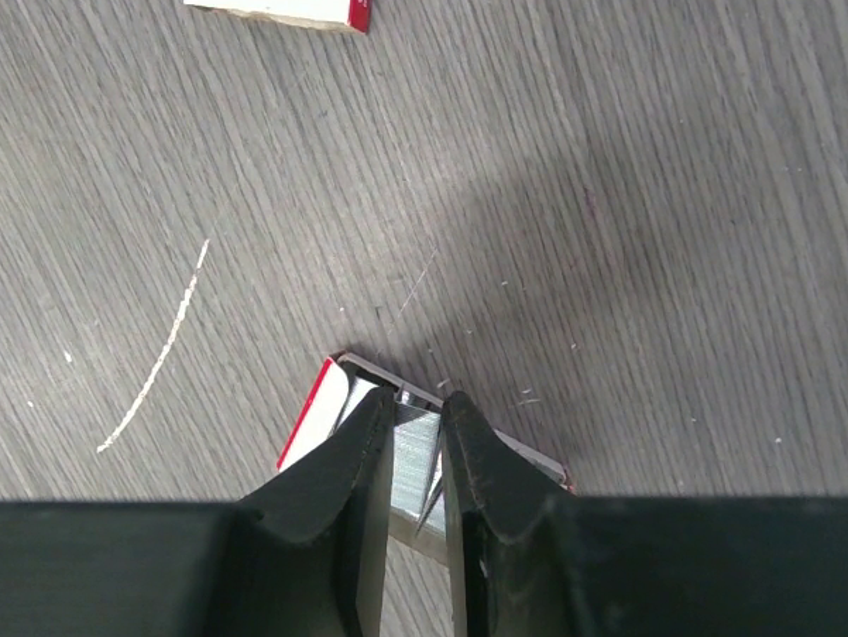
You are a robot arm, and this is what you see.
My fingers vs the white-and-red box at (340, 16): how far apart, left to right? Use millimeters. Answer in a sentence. The off-center distance of the white-and-red box from the gripper centerline is 16 millimetres left.
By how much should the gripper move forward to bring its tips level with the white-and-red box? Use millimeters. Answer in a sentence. Depth-wise, along the approach, the white-and-red box lies in front of the fingers by 54 millimetres.
